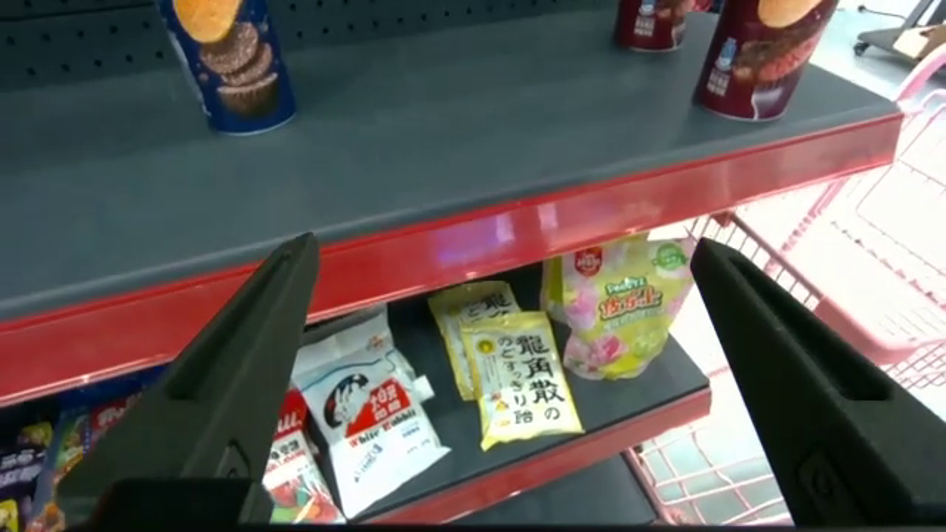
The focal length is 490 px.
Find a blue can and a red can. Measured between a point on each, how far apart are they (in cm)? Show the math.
Blue can: pixel (225, 42), depth ≈ 30.7 cm
Red can: pixel (766, 36), depth ≈ 31.9 cm
Gap in the image plane ≈ 35.3 cm
Depth gap = 31.9 − 30.7 = 1.2 cm
Total distance = √(gap in the image plane² + depth gap²) = √(35.3² + 1.2²) = 35.3 cm
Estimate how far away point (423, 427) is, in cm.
60.2
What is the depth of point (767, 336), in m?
0.097
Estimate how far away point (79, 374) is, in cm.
24.8
